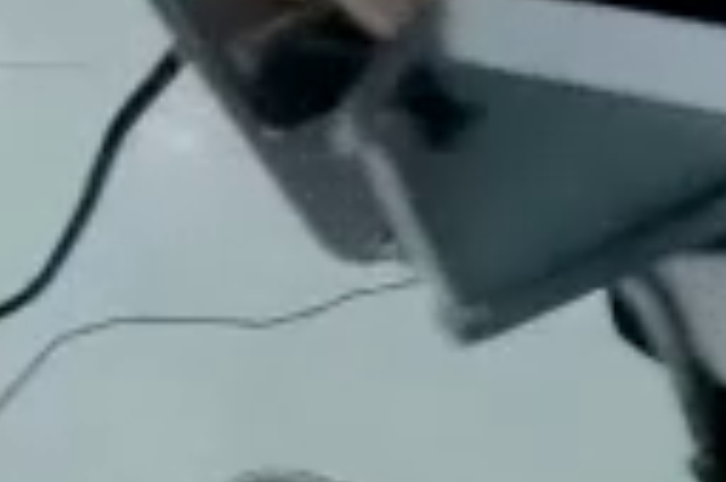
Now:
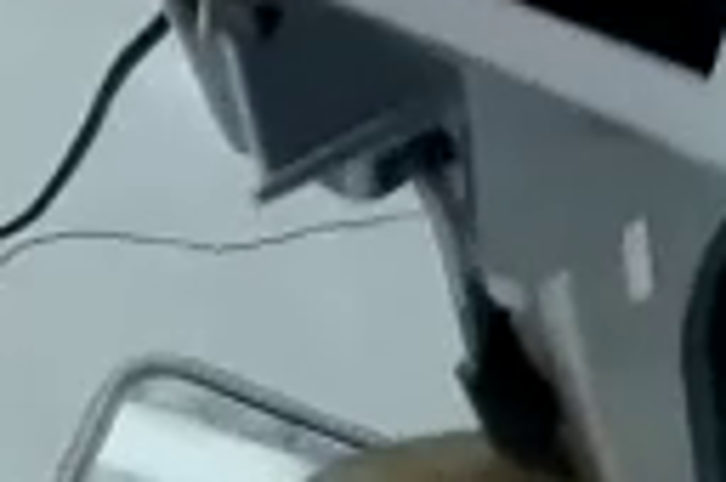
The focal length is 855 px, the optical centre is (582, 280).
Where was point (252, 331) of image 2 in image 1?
[305, 405]
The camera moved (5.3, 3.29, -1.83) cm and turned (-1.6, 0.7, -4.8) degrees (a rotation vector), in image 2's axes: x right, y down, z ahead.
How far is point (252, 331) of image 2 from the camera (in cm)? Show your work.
Same point in image 1: (305, 405)
Lens distortion: too large to triangulate
Depth by eye ≈ 108.9 cm
